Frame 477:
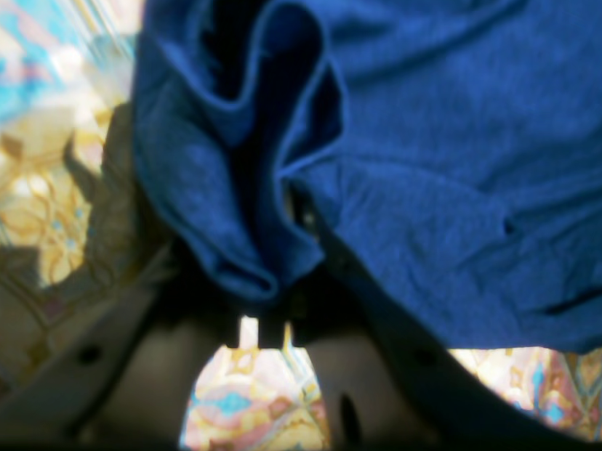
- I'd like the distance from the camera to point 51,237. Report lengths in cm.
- approx. 14.4 cm
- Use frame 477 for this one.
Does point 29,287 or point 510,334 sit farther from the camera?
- point 510,334
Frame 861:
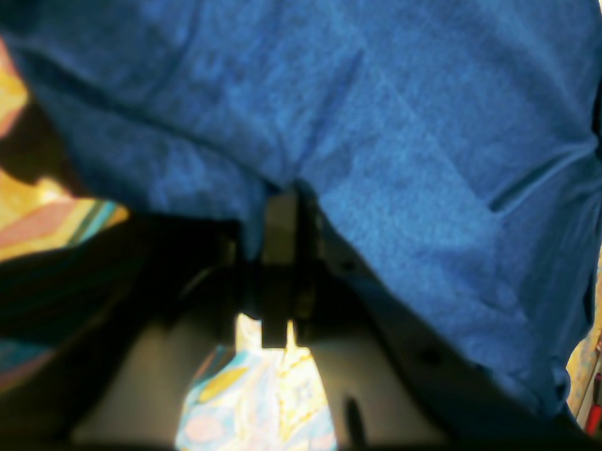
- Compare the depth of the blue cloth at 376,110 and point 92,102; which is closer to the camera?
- point 92,102
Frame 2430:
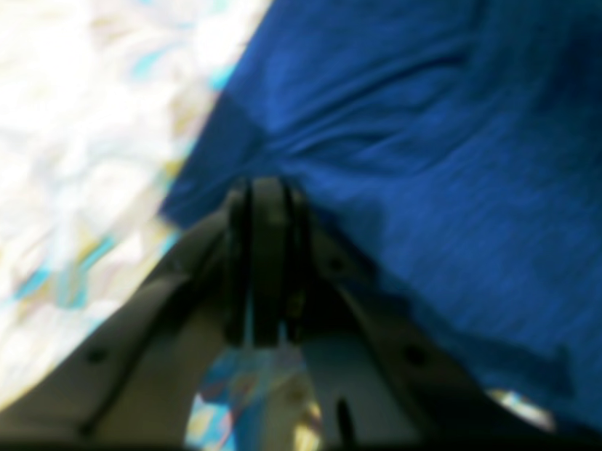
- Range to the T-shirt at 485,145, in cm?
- approx. 15.6 cm
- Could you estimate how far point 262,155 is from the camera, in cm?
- approx. 15.6 cm
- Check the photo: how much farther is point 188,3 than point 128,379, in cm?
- approx. 9.4 cm
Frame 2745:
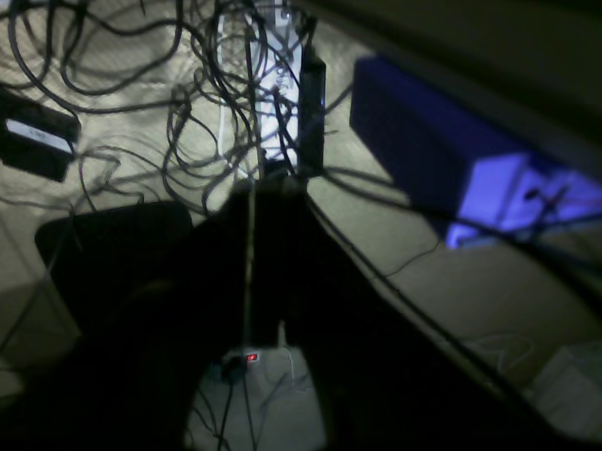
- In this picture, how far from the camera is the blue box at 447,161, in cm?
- approx. 14.7 cm
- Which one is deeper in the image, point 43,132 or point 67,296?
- point 67,296
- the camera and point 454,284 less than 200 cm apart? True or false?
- true
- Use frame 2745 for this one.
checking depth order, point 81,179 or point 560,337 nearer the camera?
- point 81,179
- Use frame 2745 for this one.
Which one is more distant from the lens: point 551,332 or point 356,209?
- point 551,332
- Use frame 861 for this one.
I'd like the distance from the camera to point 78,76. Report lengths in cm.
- approx. 7.6 cm
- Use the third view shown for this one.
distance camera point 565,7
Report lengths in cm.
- approx. 15.1 cm
